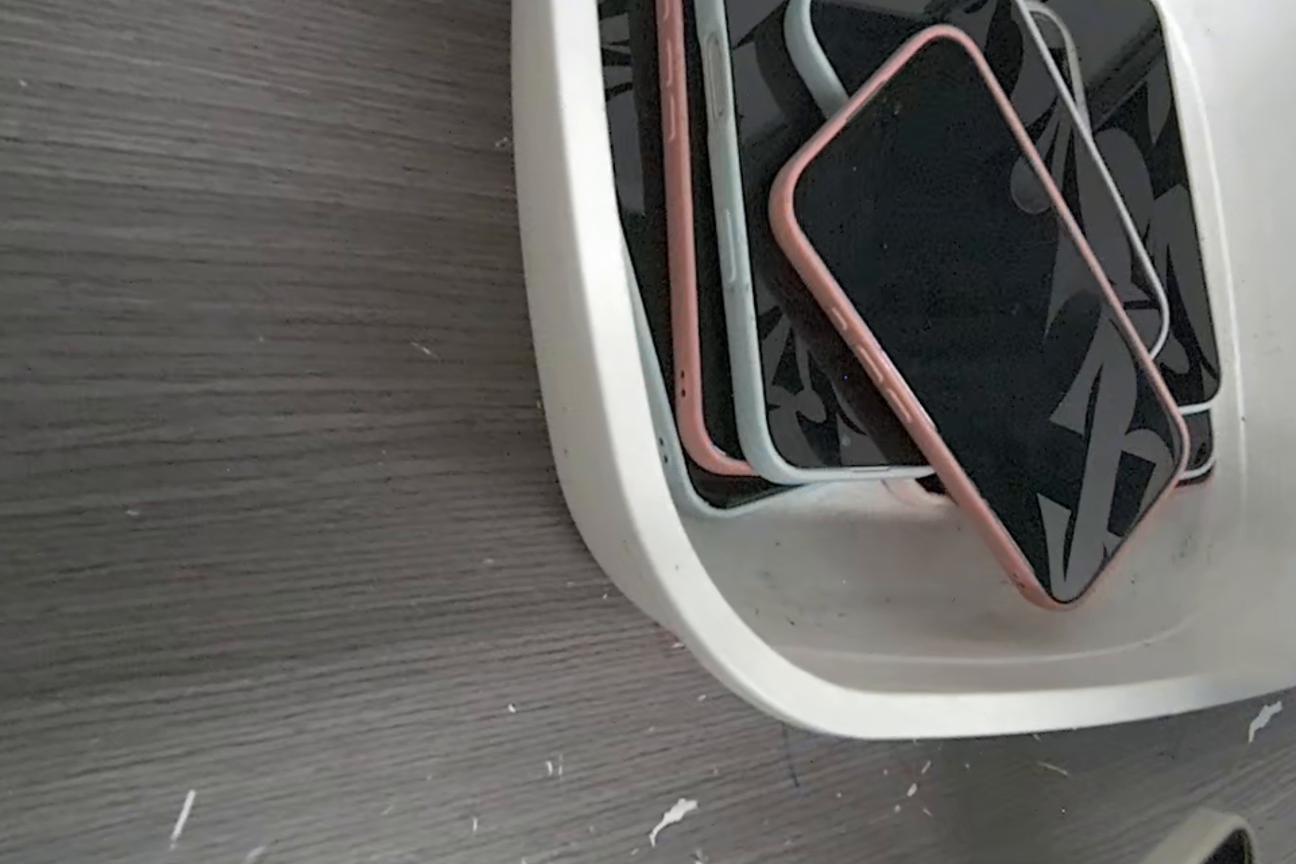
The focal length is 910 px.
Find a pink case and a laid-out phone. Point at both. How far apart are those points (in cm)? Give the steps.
Pink case: pixel (786, 223), depth ≈ 22.5 cm
Laid-out phone: pixel (931, 233), depth ≈ 24.7 cm
Offset in the image plane ≈ 4.2 cm
Depth offset = 24.7 - 22.5 = 2.2 cm
Straight-line distance = √(offset in the image plane² + depth offset²) = √(4.2² + 2.2²) = 4.7 cm
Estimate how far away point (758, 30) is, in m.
0.24
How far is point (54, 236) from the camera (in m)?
0.18
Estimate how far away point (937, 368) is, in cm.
24.5
